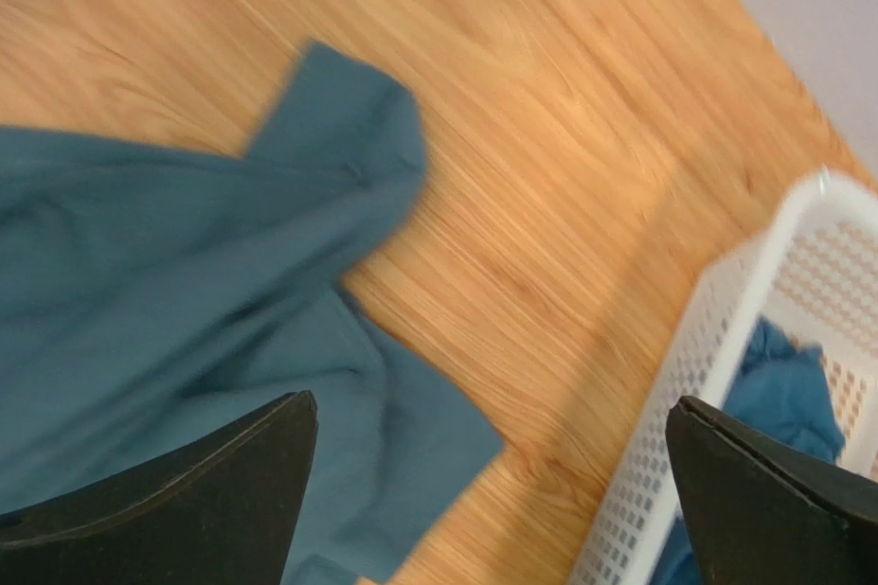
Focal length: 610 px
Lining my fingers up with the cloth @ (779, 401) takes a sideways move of 195 millimeters right.
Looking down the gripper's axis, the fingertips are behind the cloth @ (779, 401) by 147 millimeters.
